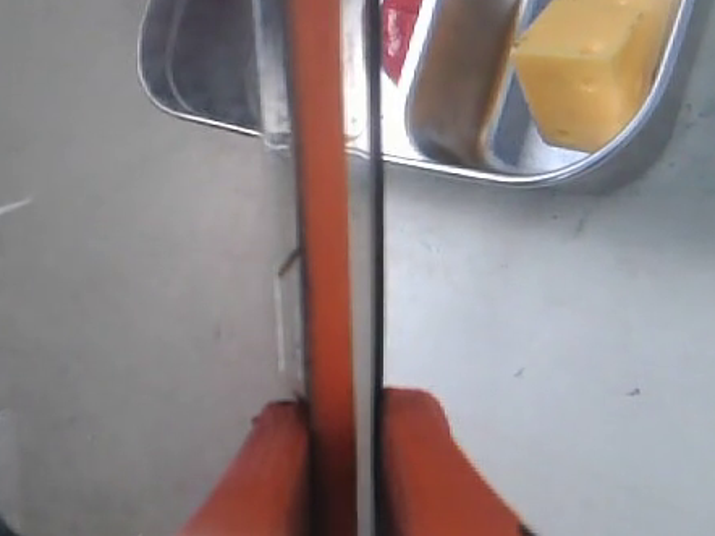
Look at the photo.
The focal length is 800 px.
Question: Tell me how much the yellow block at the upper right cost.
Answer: Can't tell from the photo.

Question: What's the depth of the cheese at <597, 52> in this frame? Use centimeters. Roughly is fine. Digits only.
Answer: 25

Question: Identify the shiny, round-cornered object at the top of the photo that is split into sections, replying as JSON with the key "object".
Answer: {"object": "divided metal tray"}

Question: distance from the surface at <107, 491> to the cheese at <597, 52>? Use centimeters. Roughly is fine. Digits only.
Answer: 30

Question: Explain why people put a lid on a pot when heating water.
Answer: A lid traps heat and steam, so the water boils sooner and less energy is wasted.

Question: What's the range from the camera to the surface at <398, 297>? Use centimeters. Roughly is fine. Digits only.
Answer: 32

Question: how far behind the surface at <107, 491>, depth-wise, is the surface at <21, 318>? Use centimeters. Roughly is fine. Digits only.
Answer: 6

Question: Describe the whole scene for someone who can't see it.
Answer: A shiny metal tray with compartments sits on a plain, pale grey surface, with a yellow block and something red inside it. A blurry orange and black vertical part, probably the gripper, runs down the middle of the view and widens into orange pieces at the bottom. A few small dark specks are scattered on the surface.

